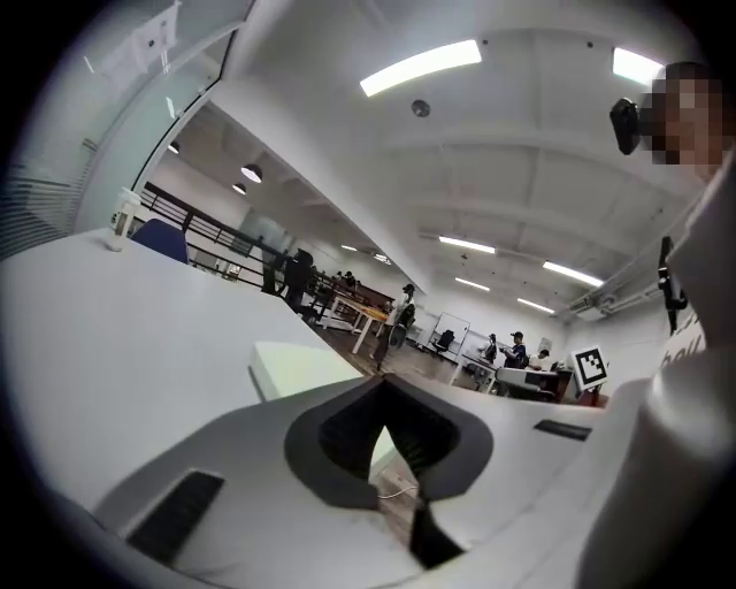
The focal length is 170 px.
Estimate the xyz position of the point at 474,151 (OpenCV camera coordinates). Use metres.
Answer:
(1.440, -2.092, 2.024)

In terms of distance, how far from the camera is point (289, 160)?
1.82 m

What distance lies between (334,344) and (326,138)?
317.8 cm

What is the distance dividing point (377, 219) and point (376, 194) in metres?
0.49

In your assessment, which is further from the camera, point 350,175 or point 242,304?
point 350,175

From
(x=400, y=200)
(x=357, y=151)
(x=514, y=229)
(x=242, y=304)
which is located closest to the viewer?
(x=242, y=304)

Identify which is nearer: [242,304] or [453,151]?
[242,304]

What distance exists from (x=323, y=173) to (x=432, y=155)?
1.82 metres

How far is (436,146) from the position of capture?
224.5cm

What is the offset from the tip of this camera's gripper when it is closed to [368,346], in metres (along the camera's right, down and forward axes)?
(-0.224, 1.129, 3.324)

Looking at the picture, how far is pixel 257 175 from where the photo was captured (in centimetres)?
252.0

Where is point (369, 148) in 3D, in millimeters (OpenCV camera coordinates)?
(-171, -2495, 2598)

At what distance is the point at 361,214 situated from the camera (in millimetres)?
3129

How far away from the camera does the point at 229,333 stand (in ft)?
1.24

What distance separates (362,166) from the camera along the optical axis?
2.69 m

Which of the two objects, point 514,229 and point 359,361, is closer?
point 359,361

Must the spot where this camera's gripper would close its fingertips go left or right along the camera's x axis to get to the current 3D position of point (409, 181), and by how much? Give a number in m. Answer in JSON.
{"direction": "right", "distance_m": 0.628}

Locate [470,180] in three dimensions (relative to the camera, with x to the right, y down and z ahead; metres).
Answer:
(1.614, -1.926, 2.563)

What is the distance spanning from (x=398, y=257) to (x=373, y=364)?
2.88 meters

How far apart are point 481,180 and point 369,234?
91.33 inches

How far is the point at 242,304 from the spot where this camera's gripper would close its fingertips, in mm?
718

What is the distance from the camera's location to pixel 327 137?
2.02 metres

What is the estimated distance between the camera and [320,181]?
2.28 m

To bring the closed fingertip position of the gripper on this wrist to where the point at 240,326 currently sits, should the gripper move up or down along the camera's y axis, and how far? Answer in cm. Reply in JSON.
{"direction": "down", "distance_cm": 6.0}

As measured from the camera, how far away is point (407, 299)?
2946 mm

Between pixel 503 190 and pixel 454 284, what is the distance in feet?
11.66

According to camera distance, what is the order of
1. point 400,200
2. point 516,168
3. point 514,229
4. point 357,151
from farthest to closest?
point 400,200 → point 514,229 → point 357,151 → point 516,168
